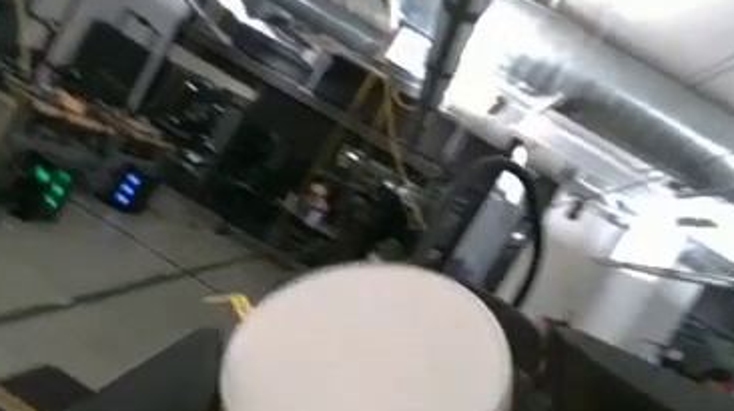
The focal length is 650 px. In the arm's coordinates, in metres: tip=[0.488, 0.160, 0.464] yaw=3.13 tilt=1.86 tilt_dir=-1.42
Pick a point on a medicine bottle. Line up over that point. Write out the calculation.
Medicine bottle: pixel (372, 405)
Where the gripper would land: (391, 359)
Error right in the image ≈ -0.003 m
Error up in the image ≈ -0.021 m
Image right, in the arm's axes = (cos(yaw), sin(yaw)) = (cos(3.13), sin(3.13)) = (-1.000, 0.012)
Image up, in the arm's axes = (-sin(yaw), cos(yaw)) = (-0.012, -1.000)
Move = error right * image right + error up * image up = -0.003 * (-1.000, 0.012) + (-0.021) * (-0.012, -1.000) = (0.003, 0.021) m
Goal = tip + move = (0.488, 0.160) + (0.003, 0.021) = (0.491, 0.181) m
Length of the move = sqrt(0.003^2 + 0.021^2) = 0.021 m
Lined up before the move (within 0.02 m)? 0.021 >= 0.02, so no
